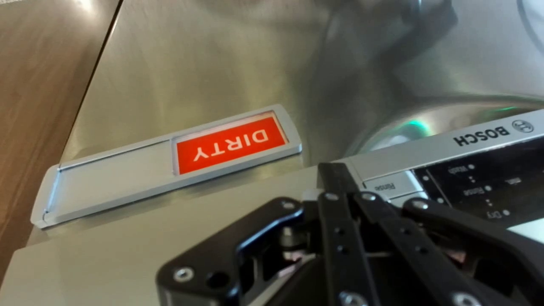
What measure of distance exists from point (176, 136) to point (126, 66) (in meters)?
0.157

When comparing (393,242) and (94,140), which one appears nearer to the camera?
(393,242)

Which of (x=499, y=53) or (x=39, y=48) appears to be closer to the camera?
(x=499, y=53)

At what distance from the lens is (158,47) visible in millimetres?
357

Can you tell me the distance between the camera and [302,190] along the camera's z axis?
7.04 inches

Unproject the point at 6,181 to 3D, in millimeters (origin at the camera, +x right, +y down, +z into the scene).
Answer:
(-213, 22, 249)

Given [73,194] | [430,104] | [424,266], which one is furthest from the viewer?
[430,104]

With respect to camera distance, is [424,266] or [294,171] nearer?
[424,266]

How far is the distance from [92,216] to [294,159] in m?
0.133

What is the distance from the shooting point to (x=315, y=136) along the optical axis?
22.2 centimetres

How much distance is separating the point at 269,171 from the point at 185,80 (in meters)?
0.148

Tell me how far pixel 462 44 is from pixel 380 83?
0.328ft

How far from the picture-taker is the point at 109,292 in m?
0.154

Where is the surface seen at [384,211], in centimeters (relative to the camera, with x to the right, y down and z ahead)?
(4.2, 2.1, 11.7)

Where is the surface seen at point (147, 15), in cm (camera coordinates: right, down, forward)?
(-17.5, -19.3, 43.6)

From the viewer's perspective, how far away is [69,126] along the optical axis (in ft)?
0.944

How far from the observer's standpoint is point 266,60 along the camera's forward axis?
306 mm

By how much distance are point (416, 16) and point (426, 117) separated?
0.559 feet

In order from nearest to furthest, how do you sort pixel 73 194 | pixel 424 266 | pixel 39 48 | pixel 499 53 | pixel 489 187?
pixel 424 266
pixel 489 187
pixel 73 194
pixel 499 53
pixel 39 48

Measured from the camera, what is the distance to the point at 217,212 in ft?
0.583

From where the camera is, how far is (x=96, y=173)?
21.4 centimetres

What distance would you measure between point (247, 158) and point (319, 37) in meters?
0.186

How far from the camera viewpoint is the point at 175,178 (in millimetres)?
200
